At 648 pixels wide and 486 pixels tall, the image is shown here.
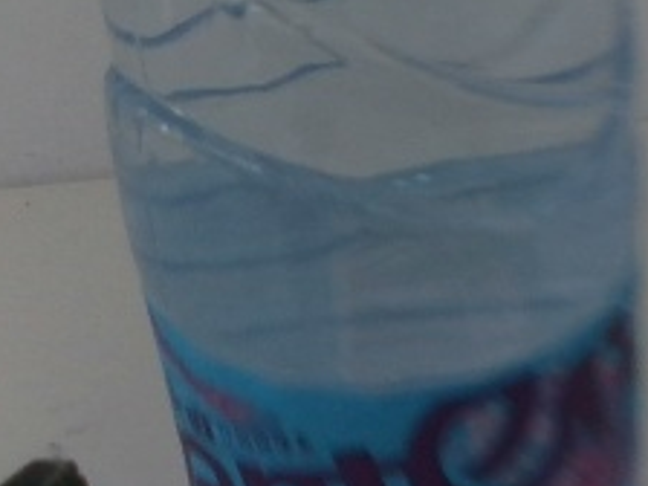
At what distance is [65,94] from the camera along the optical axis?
0.300 meters

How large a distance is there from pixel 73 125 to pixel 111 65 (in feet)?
0.060

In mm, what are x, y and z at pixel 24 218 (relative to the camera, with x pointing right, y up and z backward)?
(-66, 6, -294)

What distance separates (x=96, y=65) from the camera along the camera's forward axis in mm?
296

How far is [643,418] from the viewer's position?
222 mm

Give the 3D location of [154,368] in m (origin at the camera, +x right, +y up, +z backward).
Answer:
(-0.031, -0.023, -0.248)

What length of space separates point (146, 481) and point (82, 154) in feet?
0.355

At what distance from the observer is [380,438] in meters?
0.145

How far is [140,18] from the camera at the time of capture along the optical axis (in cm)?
28.8

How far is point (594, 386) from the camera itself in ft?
0.503

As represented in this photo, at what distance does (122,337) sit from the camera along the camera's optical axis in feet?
0.842

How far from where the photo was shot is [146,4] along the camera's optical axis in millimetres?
286

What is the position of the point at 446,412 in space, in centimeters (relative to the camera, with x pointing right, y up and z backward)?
(1.3, -1.9, -14.3)

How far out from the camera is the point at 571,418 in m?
0.150
